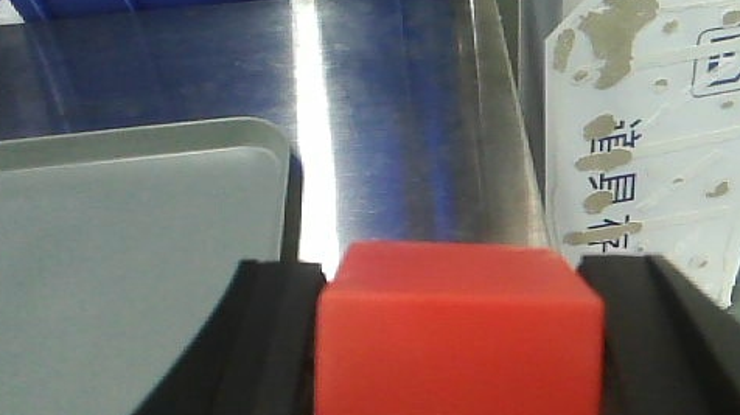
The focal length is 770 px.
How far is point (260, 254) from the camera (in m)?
0.387
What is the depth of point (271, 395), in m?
0.082
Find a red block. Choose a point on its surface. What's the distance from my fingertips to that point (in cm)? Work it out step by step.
Where the fingertips would meet: at (450, 291), depth ≈ 12.0 cm
Red block: at (453, 322), depth ≈ 8.5 cm
Ahead = object depth − fingertip depth = 8.5 − 12.0 = -3.5 cm
Right of the fingertips ≈ 0.0 cm
Down from the fingertips ≈ -0.5 cm
Total distance = √(ahead² + right² + down²) = √((-3.5)² + 0.0² + (-0.5)²) = 3.5 cm
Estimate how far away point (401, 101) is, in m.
0.463
